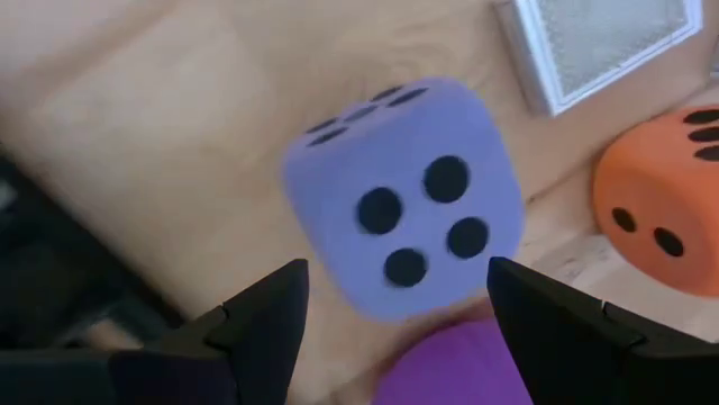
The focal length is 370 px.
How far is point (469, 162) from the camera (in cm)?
11.8
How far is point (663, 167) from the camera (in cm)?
17.2
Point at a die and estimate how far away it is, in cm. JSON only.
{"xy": [406, 197], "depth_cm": 12.0}
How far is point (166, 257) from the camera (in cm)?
20.2
